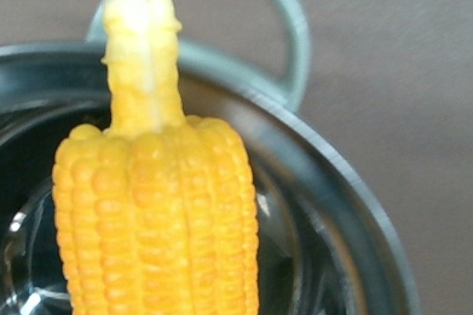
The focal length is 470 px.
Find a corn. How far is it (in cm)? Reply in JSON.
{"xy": [155, 276], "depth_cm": 11.1}
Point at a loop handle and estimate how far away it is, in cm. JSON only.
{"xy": [287, 23], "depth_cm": 26.4}
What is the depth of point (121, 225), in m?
0.11
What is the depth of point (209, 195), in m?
0.11
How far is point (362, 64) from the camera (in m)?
0.27
